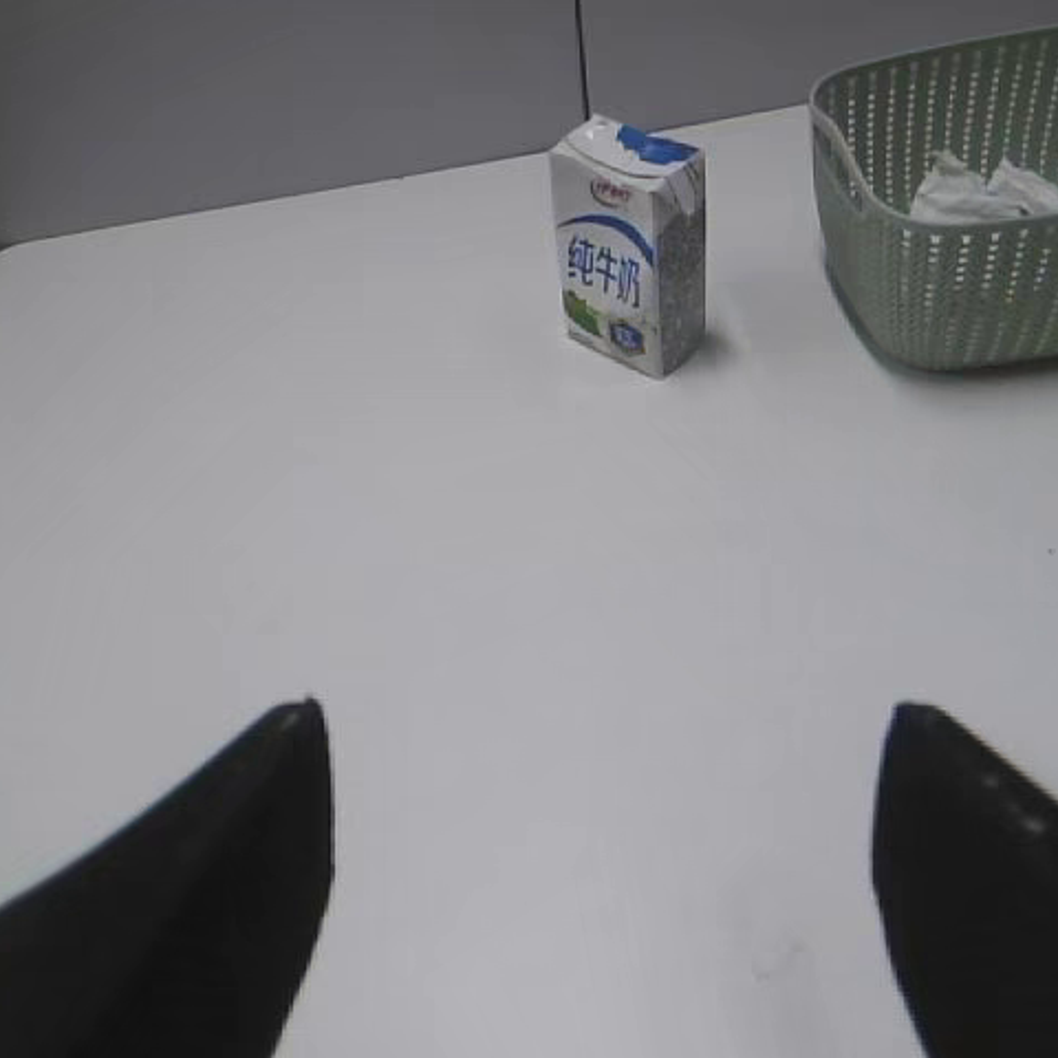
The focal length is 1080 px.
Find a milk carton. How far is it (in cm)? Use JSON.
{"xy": [627, 188], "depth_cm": 45.8}
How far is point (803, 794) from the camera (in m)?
0.37
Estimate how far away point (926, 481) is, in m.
0.47
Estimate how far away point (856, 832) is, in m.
0.36
